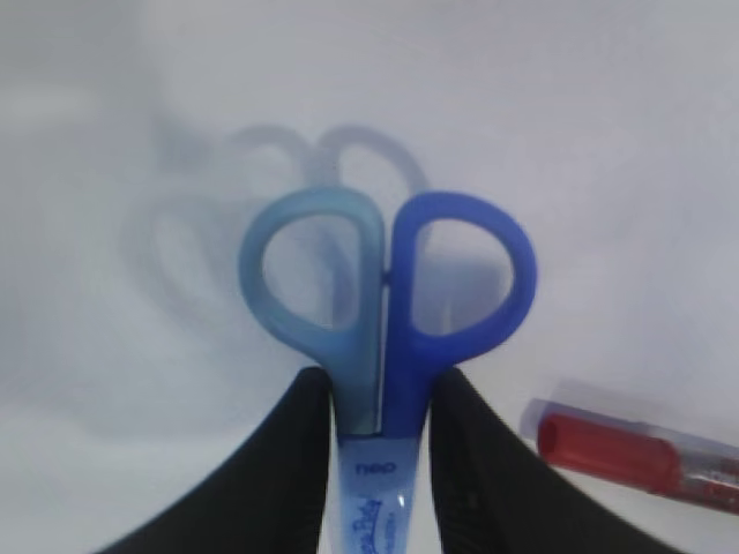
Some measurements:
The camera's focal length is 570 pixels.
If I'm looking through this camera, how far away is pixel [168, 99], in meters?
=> ~0.123 meters
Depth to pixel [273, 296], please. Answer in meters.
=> ~0.134 meters
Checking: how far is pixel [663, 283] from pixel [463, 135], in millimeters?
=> ~63 millimeters
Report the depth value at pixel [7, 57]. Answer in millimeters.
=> ~119 millimeters
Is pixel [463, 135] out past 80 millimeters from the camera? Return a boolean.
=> true
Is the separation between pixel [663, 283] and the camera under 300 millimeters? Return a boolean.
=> true
